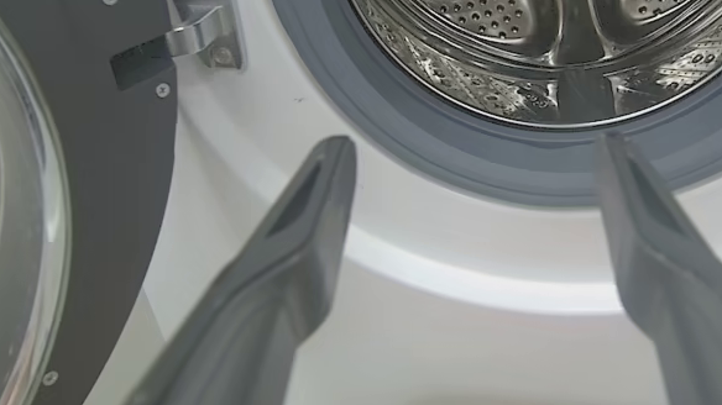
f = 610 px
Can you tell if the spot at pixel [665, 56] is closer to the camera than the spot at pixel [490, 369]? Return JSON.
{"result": false}
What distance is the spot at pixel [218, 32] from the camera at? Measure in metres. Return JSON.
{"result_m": 0.371}
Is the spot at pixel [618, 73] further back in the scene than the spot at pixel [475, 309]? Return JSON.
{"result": true}
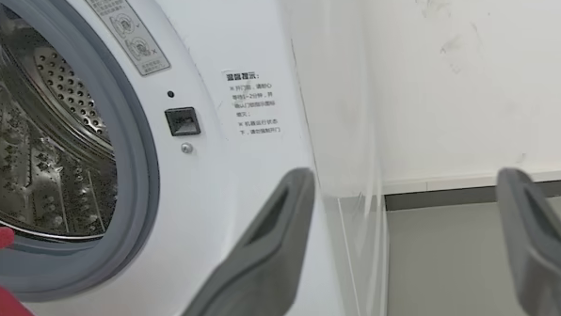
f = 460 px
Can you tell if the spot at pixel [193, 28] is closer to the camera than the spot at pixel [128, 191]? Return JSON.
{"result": true}
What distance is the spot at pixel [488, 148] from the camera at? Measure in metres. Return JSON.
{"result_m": 0.940}
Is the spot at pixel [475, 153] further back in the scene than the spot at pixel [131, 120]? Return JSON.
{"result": true}
